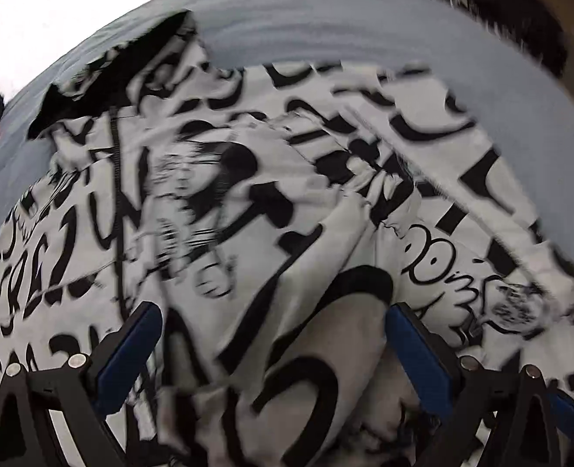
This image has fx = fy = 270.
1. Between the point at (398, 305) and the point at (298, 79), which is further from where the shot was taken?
The point at (298, 79).
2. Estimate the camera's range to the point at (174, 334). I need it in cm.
13.8 cm.
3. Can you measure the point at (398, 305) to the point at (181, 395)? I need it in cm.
12.5 cm.
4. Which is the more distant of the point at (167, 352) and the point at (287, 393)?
The point at (167, 352).
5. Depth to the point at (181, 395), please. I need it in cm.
12.4 cm.
